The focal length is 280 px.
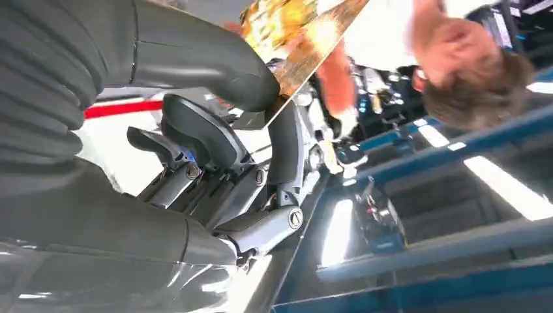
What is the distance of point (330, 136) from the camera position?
1.911 m

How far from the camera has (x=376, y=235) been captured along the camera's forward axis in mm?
2127

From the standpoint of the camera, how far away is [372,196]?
2.166 metres

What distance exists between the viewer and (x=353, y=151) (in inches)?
80.81

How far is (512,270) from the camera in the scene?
5.561 ft

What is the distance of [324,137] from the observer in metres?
1.894

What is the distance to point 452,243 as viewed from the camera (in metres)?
2.074

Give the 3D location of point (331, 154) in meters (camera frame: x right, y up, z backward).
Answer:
(0.396, 0.026, -2.045)

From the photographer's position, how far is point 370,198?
2156 mm

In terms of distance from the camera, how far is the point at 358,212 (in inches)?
86.70
